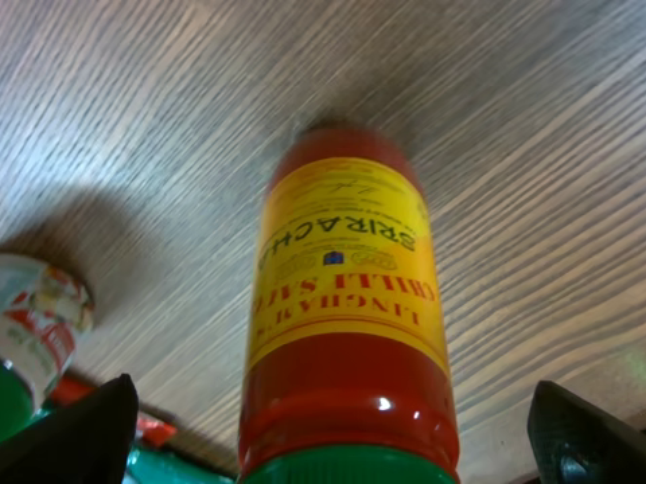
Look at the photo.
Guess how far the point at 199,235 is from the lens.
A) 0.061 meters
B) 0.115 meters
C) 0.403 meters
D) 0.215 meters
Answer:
D) 0.215 meters
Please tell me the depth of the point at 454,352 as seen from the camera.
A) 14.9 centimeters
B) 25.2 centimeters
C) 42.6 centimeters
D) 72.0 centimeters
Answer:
B) 25.2 centimeters
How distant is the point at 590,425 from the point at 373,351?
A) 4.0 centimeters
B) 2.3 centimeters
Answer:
A) 4.0 centimeters
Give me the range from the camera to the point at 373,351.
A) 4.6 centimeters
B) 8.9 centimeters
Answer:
B) 8.9 centimeters
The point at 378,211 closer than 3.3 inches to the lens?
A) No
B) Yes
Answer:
A) No
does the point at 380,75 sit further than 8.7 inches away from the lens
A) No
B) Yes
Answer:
A) No
